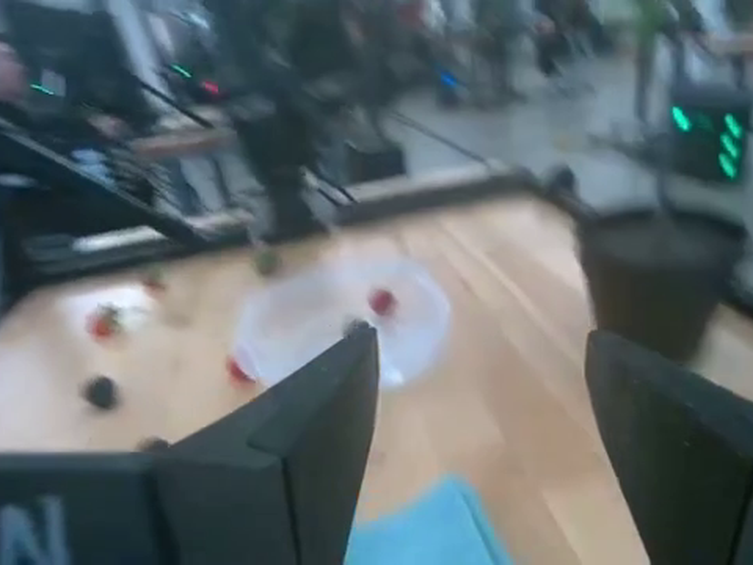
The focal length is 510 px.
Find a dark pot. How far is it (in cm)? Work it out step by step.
Location: (659, 281)
Endpoints: (580, 236), (720, 298)
Span in pixels = sqrt((720 - 580)**2 + (298 - 236)**2) = 153 px
Physical span ~ 10.7 cm
Distance = focal length * physical span / span in pixels = 510 * 10.7 / 153 = 35.7 cm
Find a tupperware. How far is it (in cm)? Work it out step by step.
Location: (341, 320)
Endpoints: (239, 319), (451, 319)
Span in pixels = 451 - 239 = 212 px
Physical span ~ 18.2 cm
Distance = focal length * physical span / span in pixels = 510 * 18.2 / 212 = 43.8 cm
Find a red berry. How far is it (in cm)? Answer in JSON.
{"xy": [385, 302], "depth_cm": 49.0}
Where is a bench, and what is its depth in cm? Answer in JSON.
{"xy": [510, 328], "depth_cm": 45.2}
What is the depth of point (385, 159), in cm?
253.0
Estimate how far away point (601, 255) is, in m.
0.354
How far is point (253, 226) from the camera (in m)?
0.722
